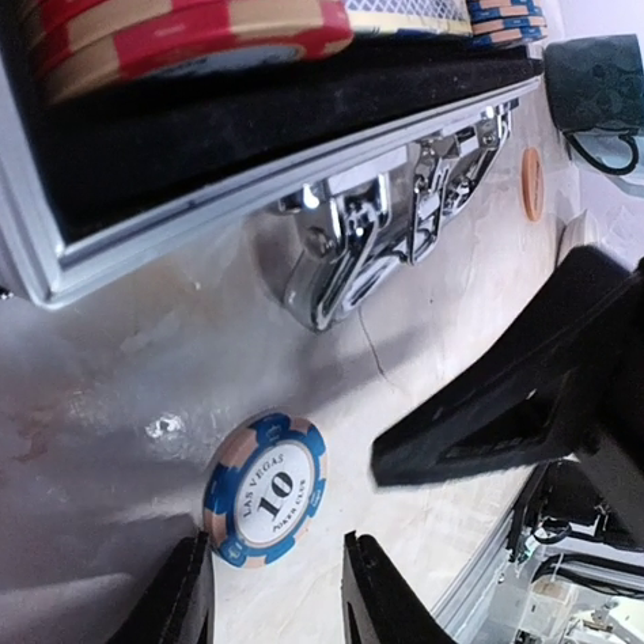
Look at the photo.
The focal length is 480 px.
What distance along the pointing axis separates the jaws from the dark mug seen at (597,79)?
10.7 in
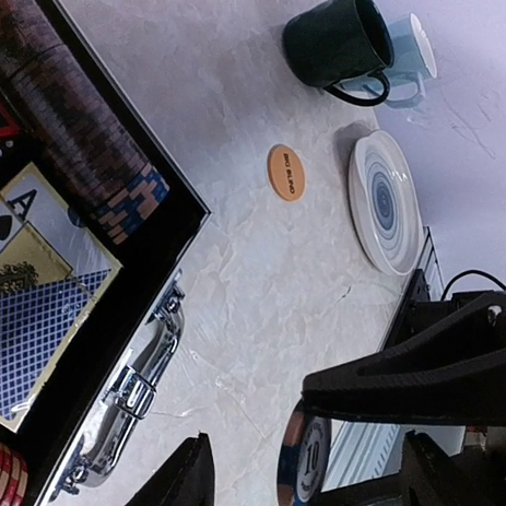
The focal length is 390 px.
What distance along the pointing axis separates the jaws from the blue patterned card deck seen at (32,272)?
2.0 in
